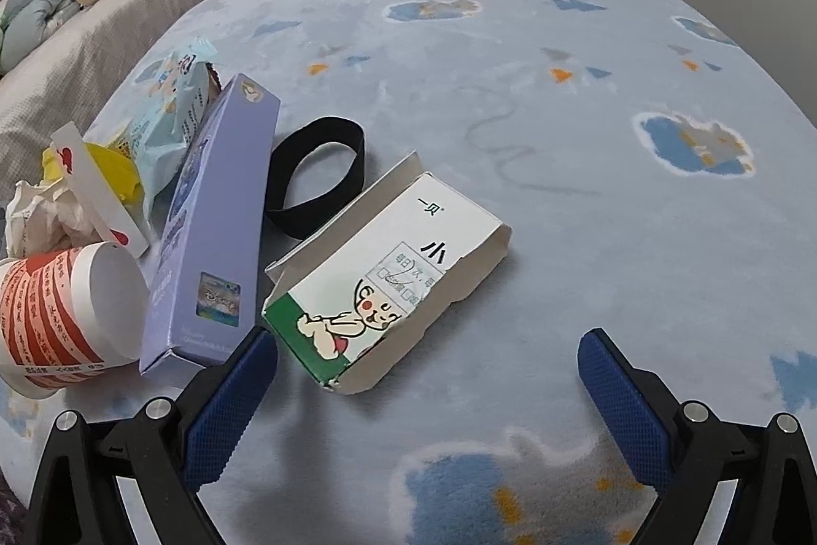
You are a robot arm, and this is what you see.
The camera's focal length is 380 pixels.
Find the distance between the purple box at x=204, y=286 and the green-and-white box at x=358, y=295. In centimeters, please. Roughly 5.1 centimeters.
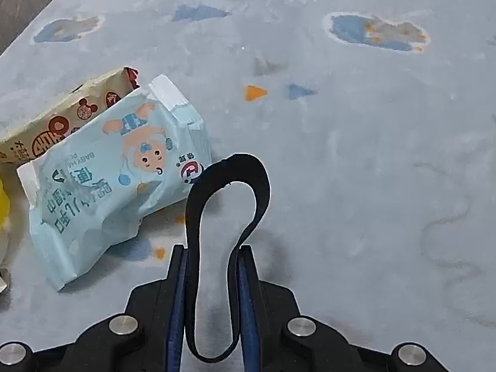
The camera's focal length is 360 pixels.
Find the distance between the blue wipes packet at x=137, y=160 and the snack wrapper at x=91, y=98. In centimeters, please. Roughly 4.7 centimeters.
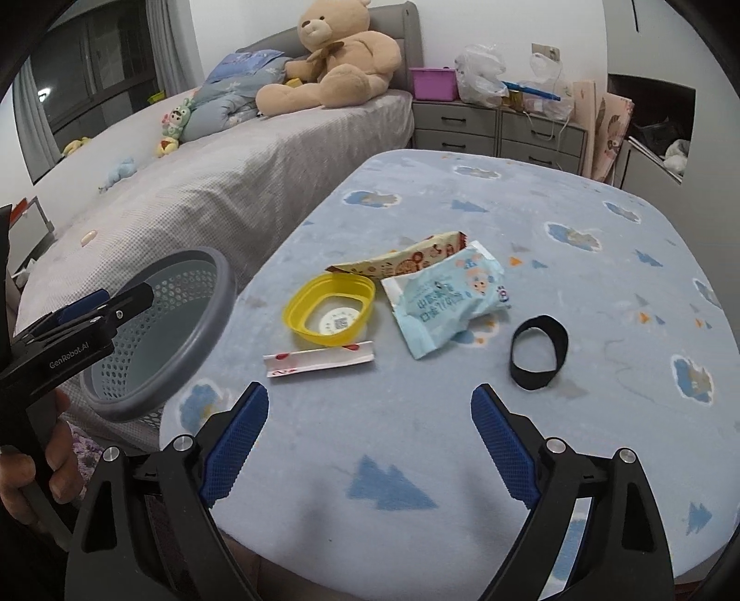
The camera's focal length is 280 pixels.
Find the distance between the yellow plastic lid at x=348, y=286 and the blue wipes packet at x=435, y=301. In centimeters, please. Roughly 8.2 centimeters.
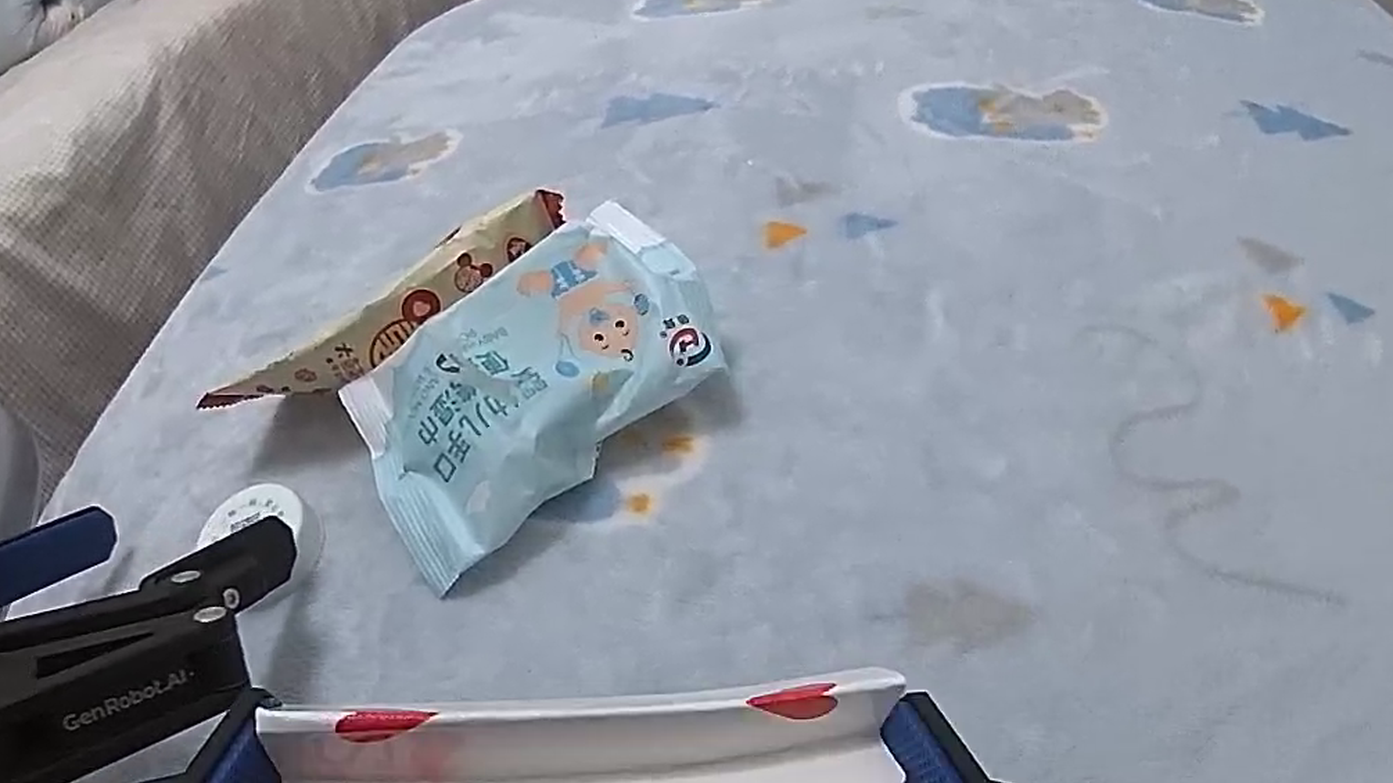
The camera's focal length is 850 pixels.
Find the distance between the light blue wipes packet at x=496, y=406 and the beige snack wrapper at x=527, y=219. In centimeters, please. Roughly 6.6 centimeters.
